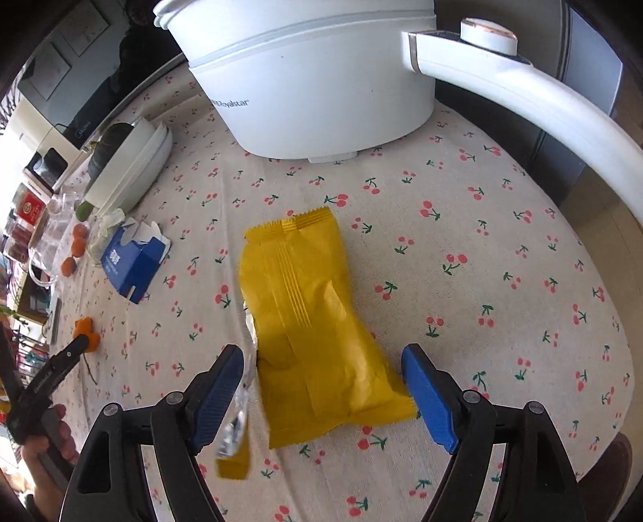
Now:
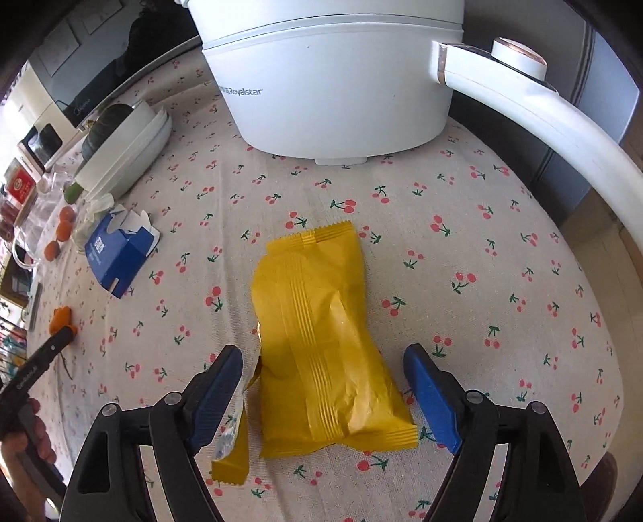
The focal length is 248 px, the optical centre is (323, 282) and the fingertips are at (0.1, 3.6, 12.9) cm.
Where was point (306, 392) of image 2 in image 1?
[307, 378]
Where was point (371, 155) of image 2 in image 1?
[361, 148]
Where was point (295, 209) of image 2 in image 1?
[292, 208]
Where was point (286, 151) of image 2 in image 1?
[279, 154]
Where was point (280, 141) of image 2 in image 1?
[272, 146]
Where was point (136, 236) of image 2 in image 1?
[148, 245]
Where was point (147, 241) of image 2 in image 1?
[159, 249]
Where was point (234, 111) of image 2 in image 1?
[227, 121]
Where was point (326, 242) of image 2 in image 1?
[308, 228]
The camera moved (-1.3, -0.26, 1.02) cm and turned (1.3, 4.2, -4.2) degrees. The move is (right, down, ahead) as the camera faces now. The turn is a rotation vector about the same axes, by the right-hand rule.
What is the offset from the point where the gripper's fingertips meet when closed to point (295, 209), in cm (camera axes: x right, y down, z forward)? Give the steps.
Match in image 1: (292, 208)
Lens distortion: small
With the camera's turn undone = (292, 208) rotated by (-1.3, -4.2, 4.2) degrees = (279, 211)
Shift in x = 279 − 295 = -16 px
Pixels from centre = 279 − 323 = -44 px
Depth = (focal length × move right − pixels from centre × move ahead) ÷ shift = (248 × (-1.3) − (-44) × 1.02) ÷ (-16) = (-322.4 − (-44.88)) ÷ (-16) = -277.52 ÷ (-16) = 17.3 cm
Right of the camera ≈ -2.0 cm
Down from the camera ≈ -5.3 cm
Offset = (right, down, depth) − fingertips = (-2.0, -5.3, 17.3) − (0.1, 3.6, 12.9) = (-2.1, -8.9, 4.4) cm
Between the fingers? no
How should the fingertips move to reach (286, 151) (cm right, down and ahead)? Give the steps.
Match in image 1: (279, 154)
Lens distortion: large, but it has little effect on this depth
With the camera's turn undone = (279, 154) rotated by (-1.3, -4.2, 4.2) degrees = (270, 156)
Shift in x = 270 − 286 = -16 px
Pixels from centre = 270 − 323 = -53 px
Depth = (focal length × move right − pixels from centre × move ahead) ÷ shift = (248 × (-1.3) − (-53) × 1.02) ÷ (-16) = (-322.4 − (-54.06)) ÷ (-16) = -268.34 ÷ (-16) = 16.8 cm
Right of the camera ≈ -2.8 cm
Down from the camera ≈ -10.0 cm
Offset = (right, down, depth) − fingertips = (-2.8, -10.0, 16.8) − (0.1, 3.6, 12.9) = (-2.9, -13.6, 3.9) cm
Between the fingers? no
